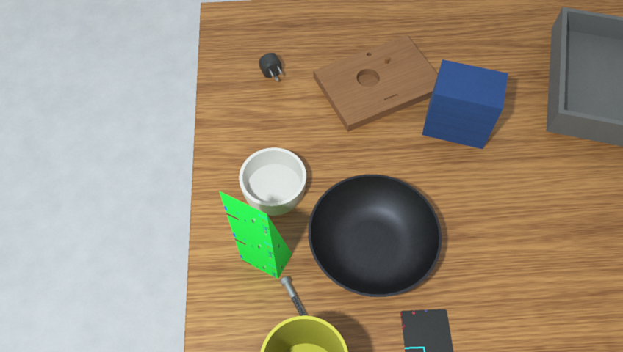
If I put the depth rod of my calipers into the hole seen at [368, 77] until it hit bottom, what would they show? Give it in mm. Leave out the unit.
12
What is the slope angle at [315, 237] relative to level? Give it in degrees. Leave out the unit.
60
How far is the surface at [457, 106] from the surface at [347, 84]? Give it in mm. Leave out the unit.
167
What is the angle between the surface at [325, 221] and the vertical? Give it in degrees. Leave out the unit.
42
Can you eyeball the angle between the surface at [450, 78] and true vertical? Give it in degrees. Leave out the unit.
90
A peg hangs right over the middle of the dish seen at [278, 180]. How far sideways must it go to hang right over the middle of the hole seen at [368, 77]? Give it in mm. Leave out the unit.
215
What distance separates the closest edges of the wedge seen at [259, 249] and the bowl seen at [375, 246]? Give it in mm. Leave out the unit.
25
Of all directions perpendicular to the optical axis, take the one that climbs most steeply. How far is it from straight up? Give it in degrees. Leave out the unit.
61
